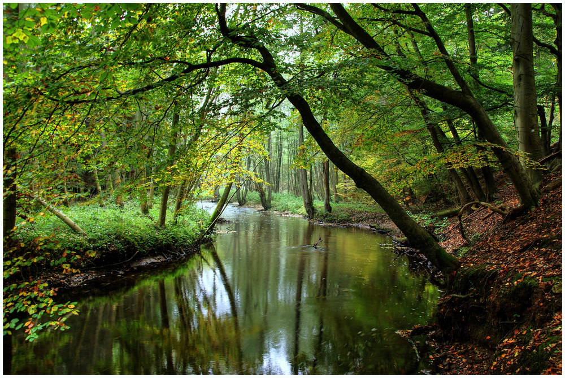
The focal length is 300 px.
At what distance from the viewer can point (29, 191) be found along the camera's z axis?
4504 millimetres

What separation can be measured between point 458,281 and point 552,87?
6.53 metres

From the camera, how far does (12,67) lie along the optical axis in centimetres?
393

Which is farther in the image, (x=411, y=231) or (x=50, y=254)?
(x=50, y=254)

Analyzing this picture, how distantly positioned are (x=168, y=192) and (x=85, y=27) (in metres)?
7.67

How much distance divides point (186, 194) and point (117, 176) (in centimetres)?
296

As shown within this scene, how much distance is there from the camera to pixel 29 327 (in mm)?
5895

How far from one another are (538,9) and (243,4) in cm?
766

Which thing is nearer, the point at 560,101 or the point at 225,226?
the point at 560,101

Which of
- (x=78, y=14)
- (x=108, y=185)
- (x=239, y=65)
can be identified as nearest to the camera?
(x=78, y=14)

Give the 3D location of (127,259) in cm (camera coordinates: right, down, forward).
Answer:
(-532, 240, 1012)

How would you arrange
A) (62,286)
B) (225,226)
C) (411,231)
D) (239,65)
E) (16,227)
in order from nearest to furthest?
(16,227) < (411,231) < (239,65) < (62,286) < (225,226)

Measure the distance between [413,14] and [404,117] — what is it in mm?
5781

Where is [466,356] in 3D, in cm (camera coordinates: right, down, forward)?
(261, 238, 419)

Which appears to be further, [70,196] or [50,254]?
[50,254]

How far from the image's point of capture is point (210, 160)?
6.40 metres

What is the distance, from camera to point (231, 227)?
65.1ft

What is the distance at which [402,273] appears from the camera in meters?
9.30

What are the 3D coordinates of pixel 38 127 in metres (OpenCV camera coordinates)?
(-3.32, -0.84, 4.01)

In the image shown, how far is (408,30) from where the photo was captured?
281 inches

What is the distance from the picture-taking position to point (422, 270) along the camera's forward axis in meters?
9.47

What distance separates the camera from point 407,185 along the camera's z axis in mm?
7855

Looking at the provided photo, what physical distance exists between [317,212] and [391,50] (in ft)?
46.0
